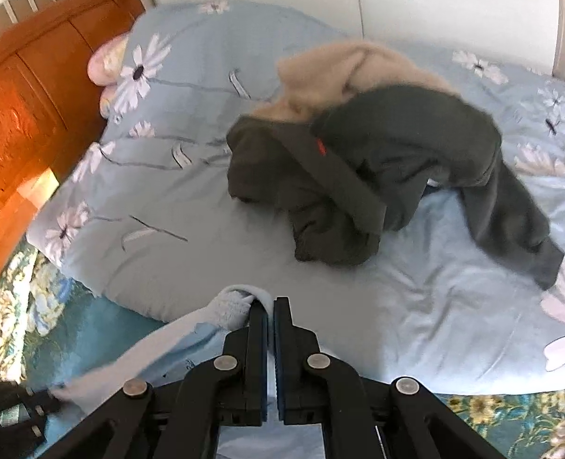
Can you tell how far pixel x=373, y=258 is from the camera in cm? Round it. The camera is 36 centimetres from pixel x=373, y=258.
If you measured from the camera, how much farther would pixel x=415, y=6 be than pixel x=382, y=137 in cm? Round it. Roughly 52 centimetres.
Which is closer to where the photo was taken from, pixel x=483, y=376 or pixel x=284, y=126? Going with pixel x=483, y=376.
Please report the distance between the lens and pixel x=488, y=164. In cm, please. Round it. Roughly 28 centimetres from the viewpoint.
